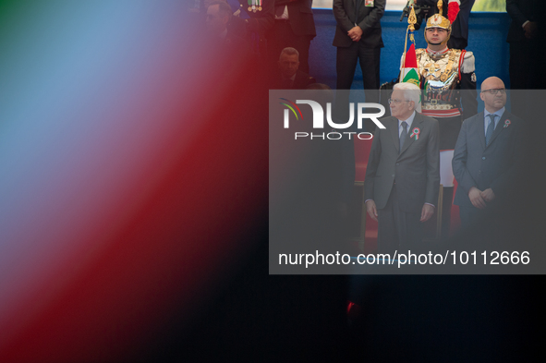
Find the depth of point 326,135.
Roughly 380.8 cm.
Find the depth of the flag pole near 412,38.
Roughly 438.7 cm.
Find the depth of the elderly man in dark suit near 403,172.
Roughly 400.4 cm.
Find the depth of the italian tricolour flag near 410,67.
Roughly 420.2 cm.
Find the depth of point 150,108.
Roughly 357.6 cm.
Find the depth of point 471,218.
Roughly 393.2 cm.
